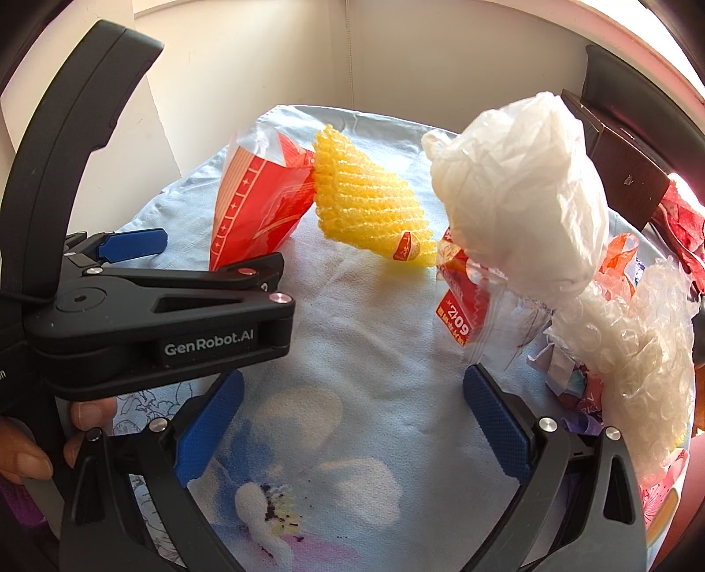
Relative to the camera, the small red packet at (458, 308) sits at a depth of 111 millimeters.
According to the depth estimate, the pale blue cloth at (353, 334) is 129 millimeters from the camera.
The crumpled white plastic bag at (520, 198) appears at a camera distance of 58 millimeters.
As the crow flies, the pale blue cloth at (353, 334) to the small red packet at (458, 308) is 50 millimeters.
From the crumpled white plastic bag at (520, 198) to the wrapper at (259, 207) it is 89 millimeters.
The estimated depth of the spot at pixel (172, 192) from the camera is 195 millimeters.
